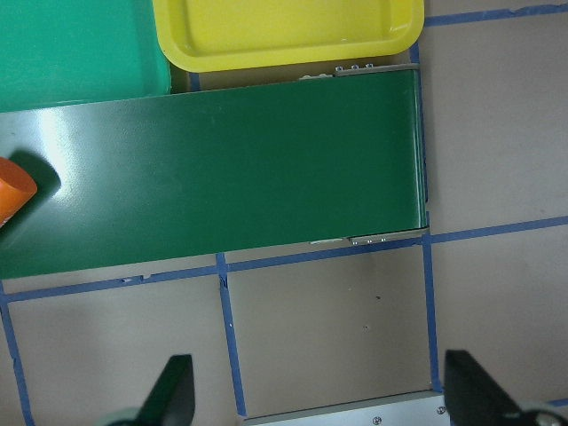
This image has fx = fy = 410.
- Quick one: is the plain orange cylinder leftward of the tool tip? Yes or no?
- Yes.
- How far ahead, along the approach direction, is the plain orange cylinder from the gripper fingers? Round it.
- Approx. 19 cm.
